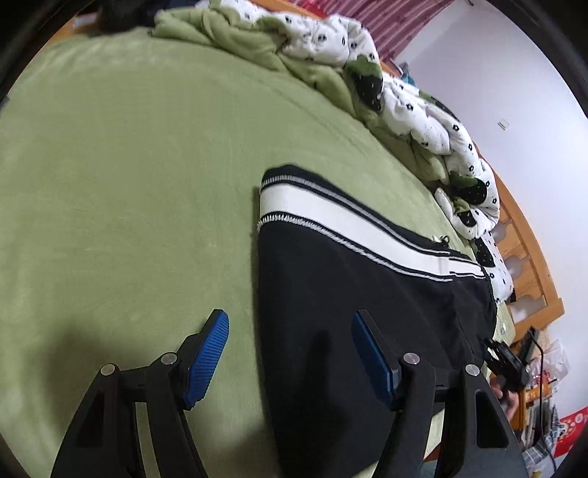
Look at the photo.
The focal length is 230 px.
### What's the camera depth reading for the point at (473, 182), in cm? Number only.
60

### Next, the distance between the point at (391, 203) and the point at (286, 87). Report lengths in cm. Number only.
37

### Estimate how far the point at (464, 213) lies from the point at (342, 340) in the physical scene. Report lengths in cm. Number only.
83

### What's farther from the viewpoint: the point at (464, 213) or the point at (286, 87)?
point at (464, 213)

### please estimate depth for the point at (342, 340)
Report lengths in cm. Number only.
14

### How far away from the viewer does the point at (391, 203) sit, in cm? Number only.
39

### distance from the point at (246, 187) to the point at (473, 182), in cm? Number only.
85

